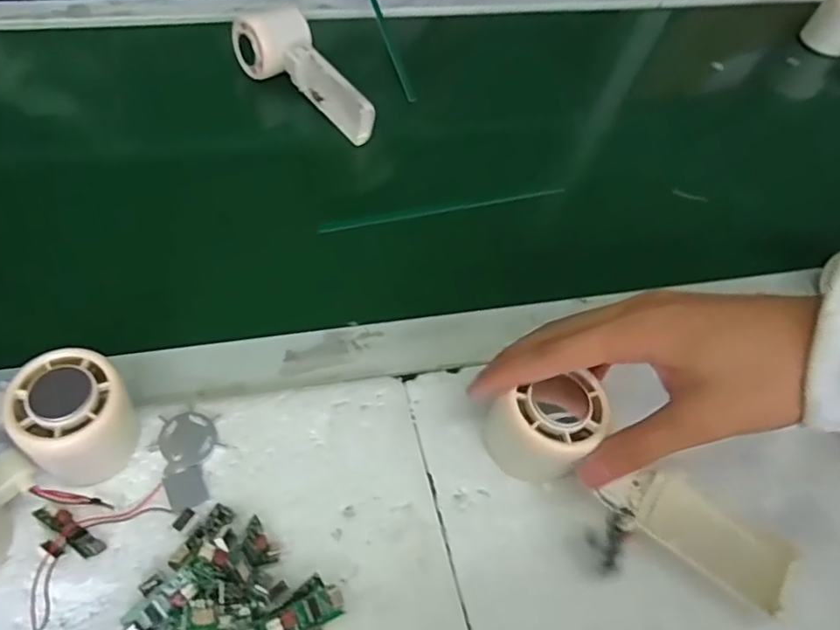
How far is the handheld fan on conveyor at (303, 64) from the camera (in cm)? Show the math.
Opposite edges: (253, 13), (357, 146)
Real size ≈ 15.4 cm
Apparent size = √((357 − 253)² + (146 − 13)²) = 169 px
Focal length ≈ 580 px
Distance from the camera = focal length × real size / apparent size = 580 × 15.4 / 169 = 52.9 cm
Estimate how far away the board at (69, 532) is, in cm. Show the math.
Opposite edges: (33, 511), (88, 558)
Real size ≈ 3.6 cm
Apparent size = √((88 − 33)² + (558 − 511)²) = 72 px
Distance from the camera = focal length × real size / apparent size = 580 × 3.6 / 72 = 29.0 cm
